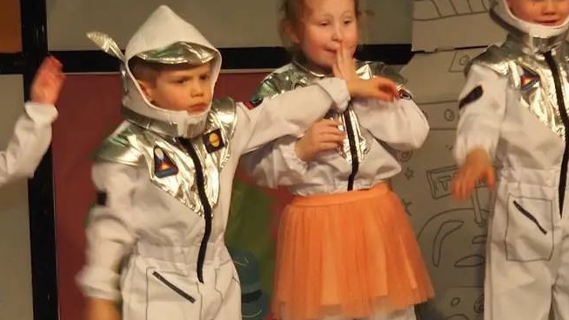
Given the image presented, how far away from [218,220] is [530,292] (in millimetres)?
865

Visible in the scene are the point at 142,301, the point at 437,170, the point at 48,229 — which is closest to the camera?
the point at 142,301

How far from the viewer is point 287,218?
785cm

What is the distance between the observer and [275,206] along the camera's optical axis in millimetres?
11588

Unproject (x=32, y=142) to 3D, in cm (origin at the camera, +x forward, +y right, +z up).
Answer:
(755, -63, 4)

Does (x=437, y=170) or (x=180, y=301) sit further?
(x=437, y=170)

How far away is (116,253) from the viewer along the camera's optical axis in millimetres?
7262

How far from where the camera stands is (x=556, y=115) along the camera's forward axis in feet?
25.5

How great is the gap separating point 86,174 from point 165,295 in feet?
12.8

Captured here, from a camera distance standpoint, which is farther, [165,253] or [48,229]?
[48,229]

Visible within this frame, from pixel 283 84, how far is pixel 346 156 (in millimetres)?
257

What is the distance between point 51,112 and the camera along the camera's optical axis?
25.1 ft

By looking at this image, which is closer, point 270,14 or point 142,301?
point 142,301

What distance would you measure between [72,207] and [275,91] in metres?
3.39

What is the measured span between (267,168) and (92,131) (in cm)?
332

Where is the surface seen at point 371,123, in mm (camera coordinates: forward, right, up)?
(7913, 229, 96)

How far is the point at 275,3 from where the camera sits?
11.5m

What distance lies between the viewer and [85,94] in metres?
11.2

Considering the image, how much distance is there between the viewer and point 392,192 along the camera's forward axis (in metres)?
8.34

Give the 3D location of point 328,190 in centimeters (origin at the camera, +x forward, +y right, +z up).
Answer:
(784, 11, -8)

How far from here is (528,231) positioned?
7.70 m

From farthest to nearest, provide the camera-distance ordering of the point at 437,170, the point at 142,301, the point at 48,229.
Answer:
the point at 48,229 → the point at 437,170 → the point at 142,301

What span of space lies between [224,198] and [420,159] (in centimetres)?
168
